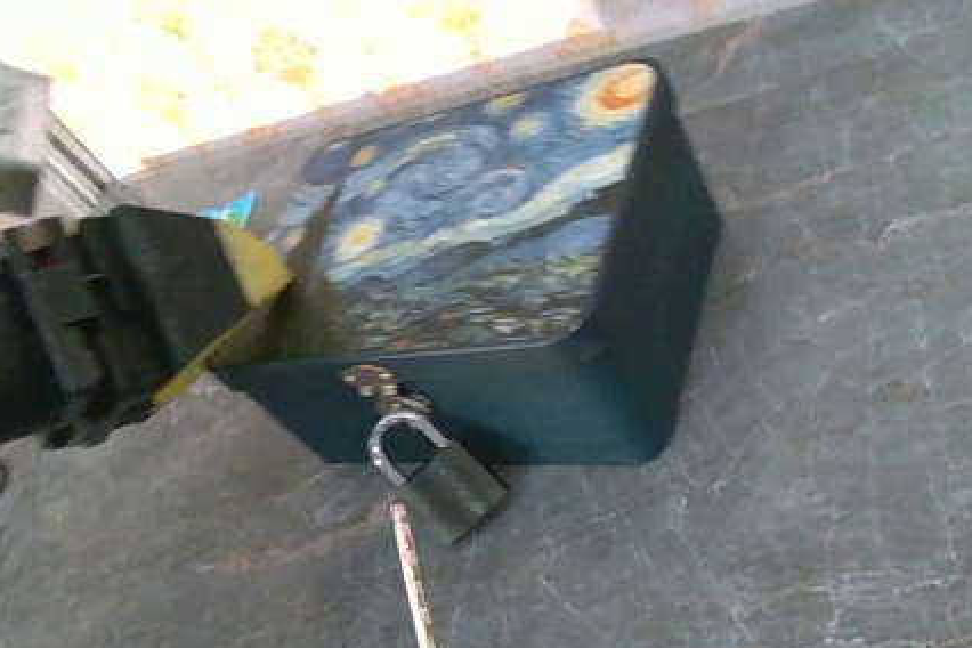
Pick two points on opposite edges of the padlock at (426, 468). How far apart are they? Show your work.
Actual size: about 5.1 cm
Edges: (378, 423), (482, 519)
Size in the image = sqrt((482 - 378)^2 + (519 - 423)^2) = 142 px
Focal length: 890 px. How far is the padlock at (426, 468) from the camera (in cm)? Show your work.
Depth = focal length * actual size / size in the image = 890 * 5.1 / 142 = 32.0 cm
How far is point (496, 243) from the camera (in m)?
0.30
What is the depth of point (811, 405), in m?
0.29
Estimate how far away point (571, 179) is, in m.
0.30
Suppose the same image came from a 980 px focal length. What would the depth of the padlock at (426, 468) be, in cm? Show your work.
Depth = focal length * actual size / size in the image = 980 * 5.1 / 142 = 35.2 cm
